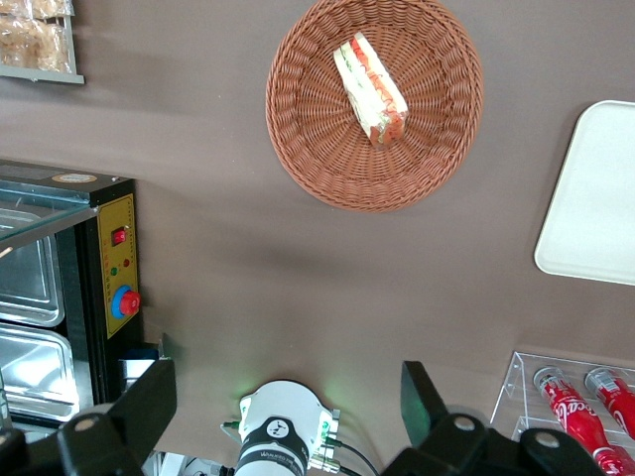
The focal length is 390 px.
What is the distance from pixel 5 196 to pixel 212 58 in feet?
1.202

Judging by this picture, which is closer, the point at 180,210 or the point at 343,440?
the point at 180,210

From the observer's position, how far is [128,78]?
1.970ft

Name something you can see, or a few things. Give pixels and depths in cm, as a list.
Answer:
- round reddish-brown wicker basket (298, 149): 57.9 cm
- cream tray (596, 198): 57.9 cm
- sandwich (370, 87): 47.5 cm

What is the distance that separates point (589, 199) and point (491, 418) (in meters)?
0.442

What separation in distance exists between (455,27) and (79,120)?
0.591 meters

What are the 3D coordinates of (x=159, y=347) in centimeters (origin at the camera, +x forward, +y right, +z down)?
(74.8, -31.4, 20.4)

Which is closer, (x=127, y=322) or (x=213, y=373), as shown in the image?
(x=127, y=322)

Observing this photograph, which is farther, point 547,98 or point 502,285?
point 502,285

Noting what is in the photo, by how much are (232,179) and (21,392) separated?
56.1cm

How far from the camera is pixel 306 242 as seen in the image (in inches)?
26.00

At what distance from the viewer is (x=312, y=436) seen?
680 millimetres

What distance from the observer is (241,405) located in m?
0.776

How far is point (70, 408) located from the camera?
703 millimetres

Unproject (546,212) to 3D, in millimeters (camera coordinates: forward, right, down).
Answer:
(597, 352, -48)

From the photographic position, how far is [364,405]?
0.764 m

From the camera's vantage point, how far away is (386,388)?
0.744 m

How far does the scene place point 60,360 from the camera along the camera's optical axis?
670mm
